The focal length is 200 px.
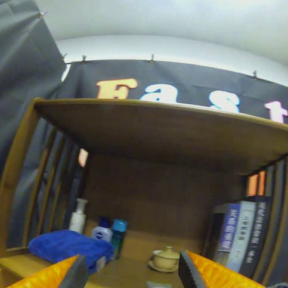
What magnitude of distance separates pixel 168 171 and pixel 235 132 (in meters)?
0.310

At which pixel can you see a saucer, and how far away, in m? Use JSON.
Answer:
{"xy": [162, 268], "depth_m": 0.418}

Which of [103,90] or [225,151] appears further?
[103,90]

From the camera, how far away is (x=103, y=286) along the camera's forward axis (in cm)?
27.5

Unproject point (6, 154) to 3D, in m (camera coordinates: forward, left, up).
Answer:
(0.806, 0.685, -0.024)

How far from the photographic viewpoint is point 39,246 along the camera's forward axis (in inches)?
13.53

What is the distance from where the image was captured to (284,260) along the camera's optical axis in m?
0.605

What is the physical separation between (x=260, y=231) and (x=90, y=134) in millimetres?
497

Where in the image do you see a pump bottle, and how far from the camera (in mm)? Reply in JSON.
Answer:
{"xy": [78, 216], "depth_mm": 541}

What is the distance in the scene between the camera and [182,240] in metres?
0.523

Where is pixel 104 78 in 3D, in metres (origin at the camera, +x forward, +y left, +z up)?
(1.174, 0.240, 0.490)

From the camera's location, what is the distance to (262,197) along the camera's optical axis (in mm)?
362

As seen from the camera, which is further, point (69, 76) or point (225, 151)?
point (69, 76)

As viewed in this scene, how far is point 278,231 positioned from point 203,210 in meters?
0.276

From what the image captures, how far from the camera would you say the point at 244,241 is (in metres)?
0.325

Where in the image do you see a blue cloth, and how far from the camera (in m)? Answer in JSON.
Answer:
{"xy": [69, 245], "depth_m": 0.366}

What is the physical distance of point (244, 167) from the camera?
0.518 meters

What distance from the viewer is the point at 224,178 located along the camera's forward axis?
585 mm

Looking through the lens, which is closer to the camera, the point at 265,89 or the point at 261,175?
the point at 261,175

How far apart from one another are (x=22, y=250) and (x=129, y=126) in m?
0.424
